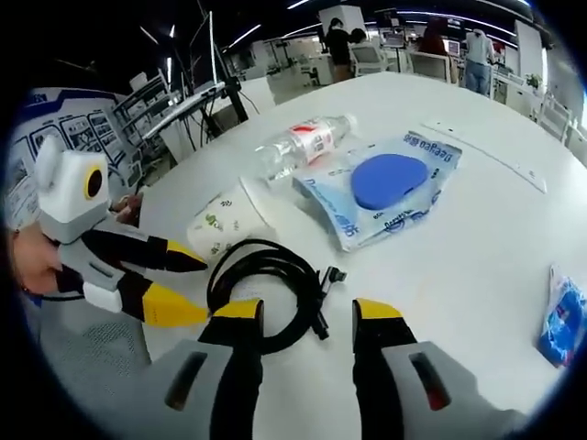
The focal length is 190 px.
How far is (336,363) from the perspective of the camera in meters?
0.111

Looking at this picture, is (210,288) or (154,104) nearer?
(210,288)

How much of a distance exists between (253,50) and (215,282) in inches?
212.84

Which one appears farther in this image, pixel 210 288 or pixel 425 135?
pixel 425 135

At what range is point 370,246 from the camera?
173 millimetres

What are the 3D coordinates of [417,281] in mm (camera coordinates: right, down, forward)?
(97, 59, 137)

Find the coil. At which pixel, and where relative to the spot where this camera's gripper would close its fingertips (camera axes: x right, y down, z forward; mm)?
[266, 289], offset (-46, 15, 41)

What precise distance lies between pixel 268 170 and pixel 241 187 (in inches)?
3.57

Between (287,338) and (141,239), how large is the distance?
0.160 m

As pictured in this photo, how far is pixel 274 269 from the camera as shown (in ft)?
0.566

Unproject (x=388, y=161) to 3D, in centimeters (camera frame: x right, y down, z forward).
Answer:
(11.0, -6.7, 22.9)

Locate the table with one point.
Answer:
(477, 230)

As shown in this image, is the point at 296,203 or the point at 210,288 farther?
the point at 296,203

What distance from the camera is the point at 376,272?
0.154 m

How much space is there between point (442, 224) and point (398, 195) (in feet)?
0.193

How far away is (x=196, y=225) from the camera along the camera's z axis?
0.170 metres

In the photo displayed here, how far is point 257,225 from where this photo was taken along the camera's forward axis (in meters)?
0.173

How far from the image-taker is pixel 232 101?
0.595 metres

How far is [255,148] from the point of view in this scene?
374mm
